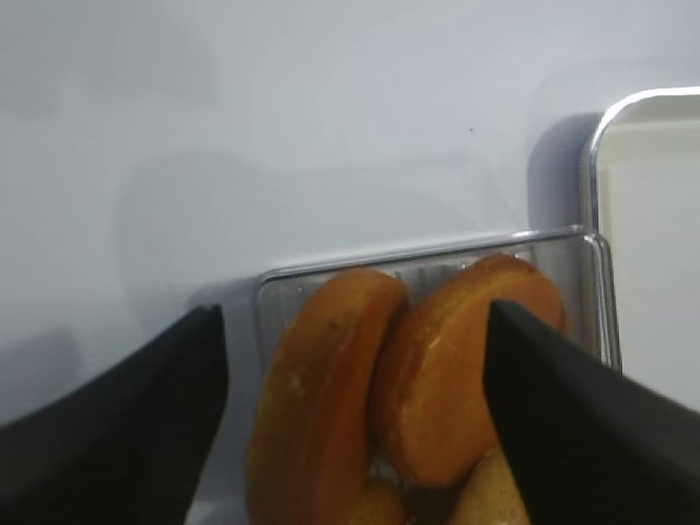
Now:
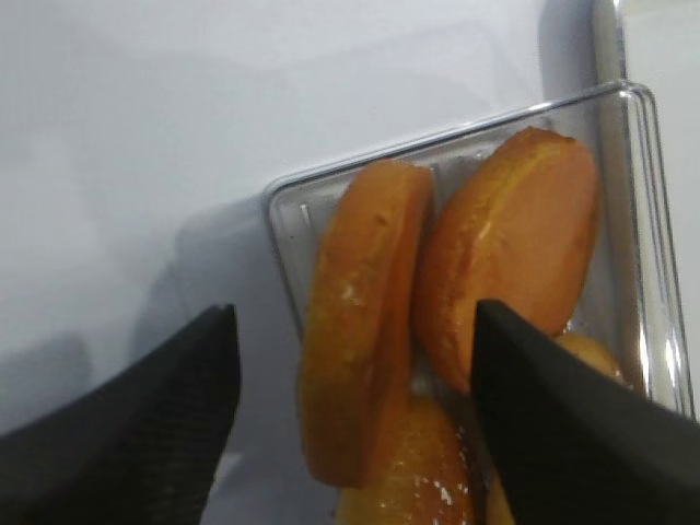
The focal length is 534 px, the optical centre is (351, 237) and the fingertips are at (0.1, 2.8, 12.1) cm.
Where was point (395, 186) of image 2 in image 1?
[353, 297]
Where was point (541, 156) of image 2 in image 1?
[498, 283]
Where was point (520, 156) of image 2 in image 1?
[477, 281]
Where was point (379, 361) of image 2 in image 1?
[315, 447]
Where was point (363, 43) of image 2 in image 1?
[370, 161]
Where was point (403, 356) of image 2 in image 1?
[351, 444]
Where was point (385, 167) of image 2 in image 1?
[352, 278]
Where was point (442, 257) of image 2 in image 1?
[396, 359]
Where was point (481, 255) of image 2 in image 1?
[431, 363]
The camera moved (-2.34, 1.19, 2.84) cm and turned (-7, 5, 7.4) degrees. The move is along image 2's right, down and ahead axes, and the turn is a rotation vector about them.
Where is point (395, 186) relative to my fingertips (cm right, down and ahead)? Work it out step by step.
Same point in image 1: (353, 297)
Lens distortion: small
Corrected for the turn = (353, 297) rotated by (7, -5, -7.4) degrees = (310, 234)
Disparity in x = 310 − 395 = -85 px
Pixels from centre = 310 − 351 = -41 px
Depth = (focal length × move right − pixels from centre × move ahead) / disparity = (534 × (-2.34) − (-41) × 2.84) / (-85) = (-1249.56 − (-116.44)) / (-85) = -1133.12 / (-85) = 13.3 cm
Right of the camera = (x − centre x) × depth / focal length = (395 − 351) × 13.3 / 534 = 1.1 cm
Down from the camera = (y − centre y) × depth / focal length = (186 − 237) × 13.3 / 534 = -1.3 cm
From the fingertips = (right, down, depth) − fingertips = (1.1, -1.3, 13.3) − (0.1, 2.8, 12.1) = (1.0, -4.1, 1.2) cm
Would the fingertips close on that exact spot? no
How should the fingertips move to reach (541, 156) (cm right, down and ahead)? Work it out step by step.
Same point in image 1: (498, 283)
Lens distortion: small
Corrected for the turn = (498, 283) rotated by (7, -5, -7.4) degrees = (449, 202)
Disparity in x = 449 − 541 = -92 px
Pixels from centre = 449 − 351 = 98 px
Depth = (focal length × move right − pixels from centre × move ahead) / disparity = (534 × (-2.34) − 98 × 2.84) / (-92) = (-1249.56 − 278.32) / (-92) = -1527.88 / (-92) = 16.6 cm
Right of the camera = (x − centre x) × depth / focal length = (541 − 351) × 16.6 / 534 = 5.9 cm
Down from the camera = (y − centre y) × depth / focal length = (156 − 237) × 16.6 / 534 = -2.5 cm
From the fingertips = (right, down, depth) − fingertips = (5.9, -2.5, 16.6) − (0.1, 2.8, 12.1) = (5.8, -5.3, 4.5) cm
Would the fingertips close on that exact spot? no
